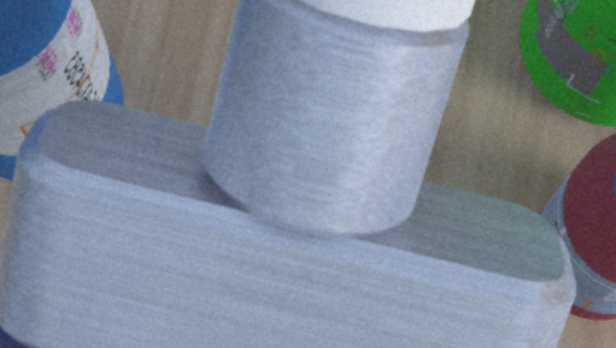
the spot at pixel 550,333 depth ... 291 millimetres
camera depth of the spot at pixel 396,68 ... 262 millimetres
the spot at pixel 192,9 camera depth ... 495 millimetres
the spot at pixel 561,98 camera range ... 474 millimetres
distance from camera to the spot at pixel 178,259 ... 284 millimetres
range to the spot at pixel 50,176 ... 280 millimetres
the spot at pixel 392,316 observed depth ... 287 millimetres
